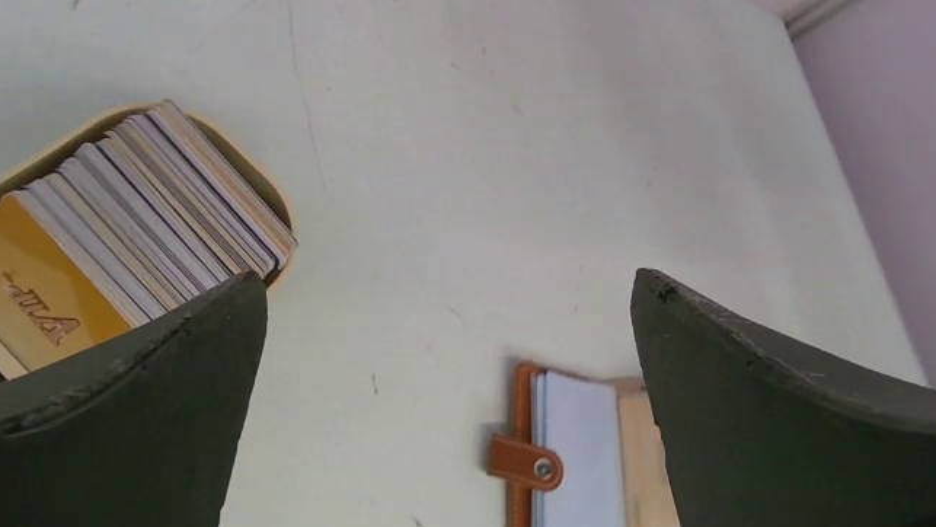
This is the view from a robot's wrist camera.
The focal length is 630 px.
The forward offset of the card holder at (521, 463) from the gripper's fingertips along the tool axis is 23 mm.
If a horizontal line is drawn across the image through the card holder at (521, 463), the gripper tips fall above it.
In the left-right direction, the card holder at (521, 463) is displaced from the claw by 36 mm to the right.
